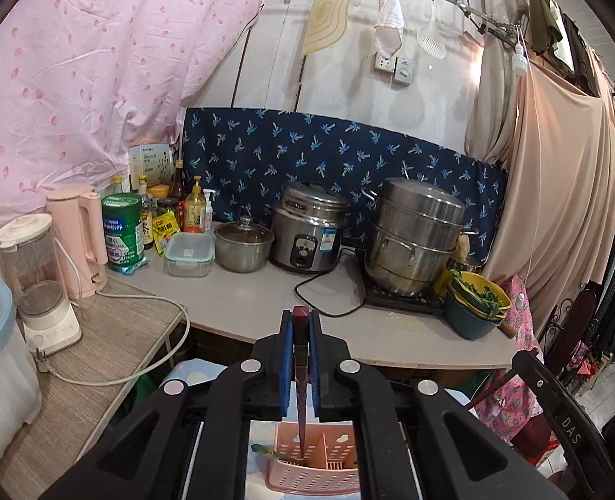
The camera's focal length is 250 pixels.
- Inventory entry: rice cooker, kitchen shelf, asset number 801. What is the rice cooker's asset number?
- The rice cooker's asset number is 801.
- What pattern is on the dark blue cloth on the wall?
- It has a repeating pattern of small, light blue leaf-like or floral motifs.
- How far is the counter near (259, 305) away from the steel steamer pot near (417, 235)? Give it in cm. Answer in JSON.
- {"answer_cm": 45.3}
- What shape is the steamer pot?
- The steamer pot is round and roughly cylindrical.
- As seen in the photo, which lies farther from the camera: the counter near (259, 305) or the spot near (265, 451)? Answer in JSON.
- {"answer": "counter"}
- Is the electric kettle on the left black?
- No, the kettle on the left is pink.
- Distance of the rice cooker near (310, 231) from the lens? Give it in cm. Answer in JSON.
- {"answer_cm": 74.1}
